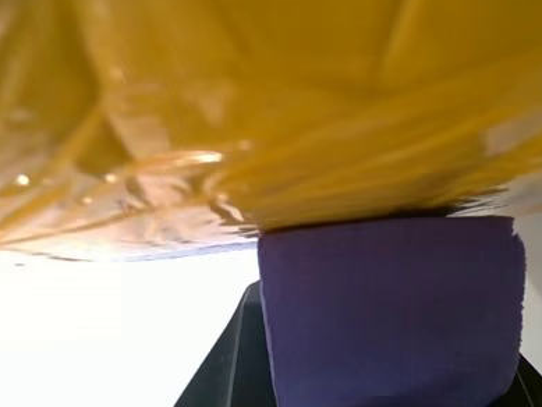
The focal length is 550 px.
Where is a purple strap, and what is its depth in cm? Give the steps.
Location: (390, 325)
Edges: (274, 393), (515, 367)
Size in the image = sqrt((515 - 274)^2 + (393 - 367)^2) = 242 px
Real size: about 2.8 cm
Distance from the camera = focal length * real size / size in the image = 550 * 2.8 / 242 = 6.4 cm
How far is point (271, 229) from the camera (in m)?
0.06
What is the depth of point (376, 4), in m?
0.03
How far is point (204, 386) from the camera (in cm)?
6.6
